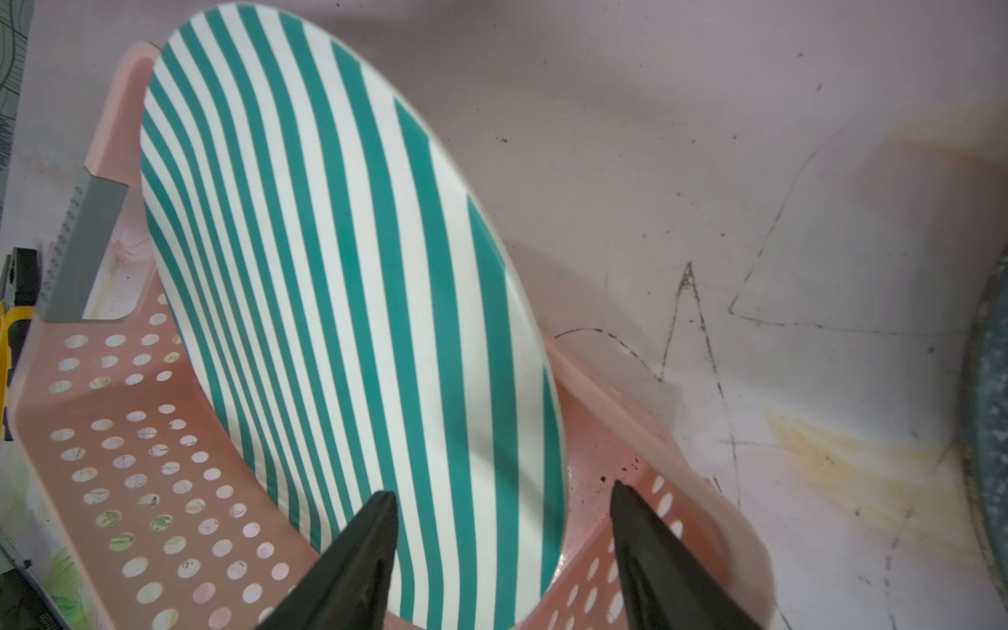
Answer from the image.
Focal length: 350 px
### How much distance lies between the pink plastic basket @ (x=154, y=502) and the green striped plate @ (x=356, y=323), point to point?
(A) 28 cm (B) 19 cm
B

